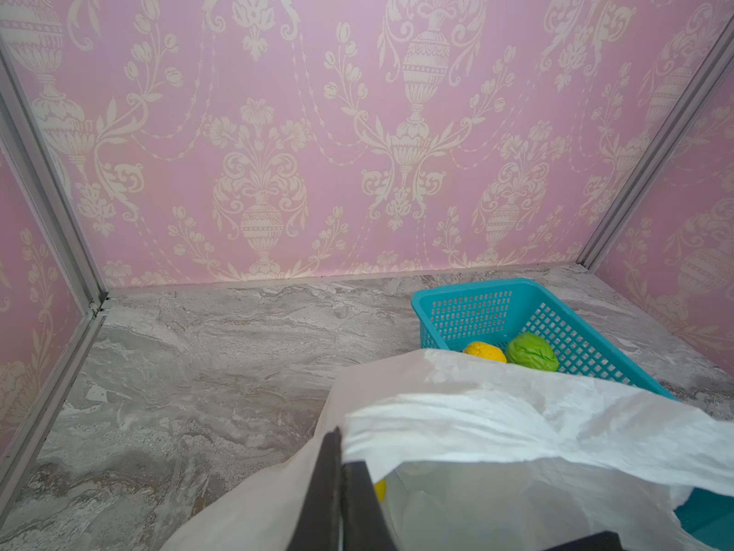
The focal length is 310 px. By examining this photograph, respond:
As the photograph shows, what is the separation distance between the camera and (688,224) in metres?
0.733

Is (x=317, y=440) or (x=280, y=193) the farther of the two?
(x=280, y=193)

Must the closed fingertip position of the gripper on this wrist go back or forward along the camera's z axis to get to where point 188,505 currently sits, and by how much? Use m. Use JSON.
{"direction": "forward", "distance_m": 0.237}

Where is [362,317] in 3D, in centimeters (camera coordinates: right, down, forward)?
(-1.2, 7.6, 60.1)

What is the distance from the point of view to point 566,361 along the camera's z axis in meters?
0.529

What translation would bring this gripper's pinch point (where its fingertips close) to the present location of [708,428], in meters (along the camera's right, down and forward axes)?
(0.153, 0.011, 0.051)

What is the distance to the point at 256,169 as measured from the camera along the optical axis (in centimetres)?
53.3

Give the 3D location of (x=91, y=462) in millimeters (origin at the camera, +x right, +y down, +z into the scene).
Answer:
(-327, 207, 342)

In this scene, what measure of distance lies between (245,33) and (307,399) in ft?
1.648

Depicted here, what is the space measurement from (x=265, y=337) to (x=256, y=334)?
18 mm

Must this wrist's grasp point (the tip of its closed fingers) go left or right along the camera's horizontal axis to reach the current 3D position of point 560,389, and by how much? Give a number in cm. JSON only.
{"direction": "right", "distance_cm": 9.9}

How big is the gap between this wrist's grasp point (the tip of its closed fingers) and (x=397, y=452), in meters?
0.023

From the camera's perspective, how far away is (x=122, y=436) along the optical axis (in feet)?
1.209

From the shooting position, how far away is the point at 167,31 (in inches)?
15.67

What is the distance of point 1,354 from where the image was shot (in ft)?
1.217

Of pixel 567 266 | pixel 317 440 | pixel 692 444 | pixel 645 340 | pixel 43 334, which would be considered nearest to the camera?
pixel 317 440

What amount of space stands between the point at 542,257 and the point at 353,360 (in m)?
0.644

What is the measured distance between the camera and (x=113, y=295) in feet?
1.830

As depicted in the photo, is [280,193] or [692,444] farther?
[280,193]

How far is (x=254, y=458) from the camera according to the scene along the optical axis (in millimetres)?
379

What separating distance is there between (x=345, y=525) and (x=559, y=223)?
3.014ft

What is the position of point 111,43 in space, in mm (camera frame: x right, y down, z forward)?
(-348, -294, 386)

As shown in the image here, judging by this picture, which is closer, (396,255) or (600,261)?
(396,255)

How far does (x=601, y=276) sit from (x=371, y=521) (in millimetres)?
1065

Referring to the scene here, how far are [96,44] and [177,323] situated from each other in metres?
0.394

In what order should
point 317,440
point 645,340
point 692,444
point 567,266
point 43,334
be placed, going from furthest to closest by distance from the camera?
point 567,266
point 645,340
point 43,334
point 692,444
point 317,440

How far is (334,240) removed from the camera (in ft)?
2.171
